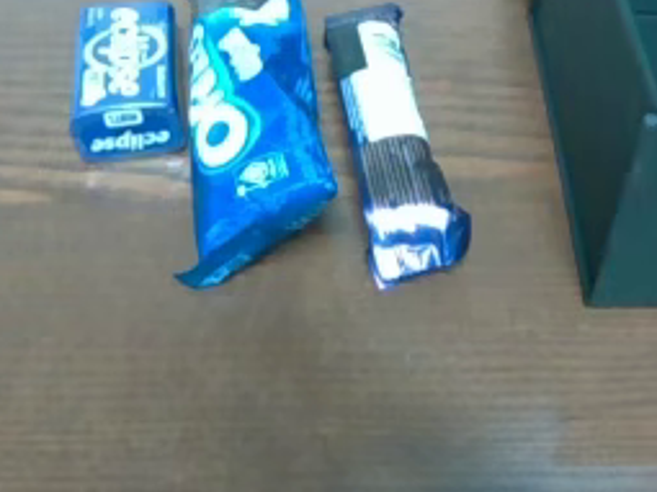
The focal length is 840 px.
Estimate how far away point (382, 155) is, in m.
0.285
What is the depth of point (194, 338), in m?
0.267
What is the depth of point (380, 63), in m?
0.317
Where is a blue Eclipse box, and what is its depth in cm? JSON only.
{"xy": [127, 104], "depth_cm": 30.4}
